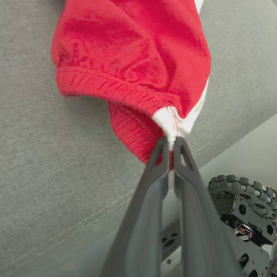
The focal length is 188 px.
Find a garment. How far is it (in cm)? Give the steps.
Position in the image: (135, 57)
Endpoints: (57, 82), (208, 82)
Apparent size = 208 - 57 = 151 px
Physical size: about 9.8 cm
Depth = focal length * physical size / apparent size = 188 * 9.8 / 151 = 12.2 cm
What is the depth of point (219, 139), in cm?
25.4
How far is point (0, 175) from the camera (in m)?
0.13
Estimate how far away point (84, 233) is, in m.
0.15
